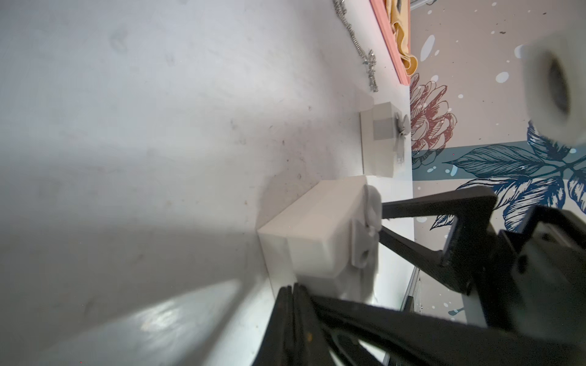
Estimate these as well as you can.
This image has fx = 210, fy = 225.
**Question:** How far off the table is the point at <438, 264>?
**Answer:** 7 centimetres

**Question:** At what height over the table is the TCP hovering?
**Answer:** 2 centimetres

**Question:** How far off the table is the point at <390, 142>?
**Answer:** 3 centimetres

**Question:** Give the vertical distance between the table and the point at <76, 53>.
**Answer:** 0 centimetres

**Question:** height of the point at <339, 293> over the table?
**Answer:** 4 centimetres

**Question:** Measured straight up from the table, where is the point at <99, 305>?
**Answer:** 0 centimetres

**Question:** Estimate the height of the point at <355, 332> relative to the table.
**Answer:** 5 centimetres

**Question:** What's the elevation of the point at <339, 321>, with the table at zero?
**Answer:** 5 centimetres

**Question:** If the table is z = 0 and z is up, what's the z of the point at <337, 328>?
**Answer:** 4 centimetres

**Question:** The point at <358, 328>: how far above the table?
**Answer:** 5 centimetres

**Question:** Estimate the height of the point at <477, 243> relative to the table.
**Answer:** 9 centimetres

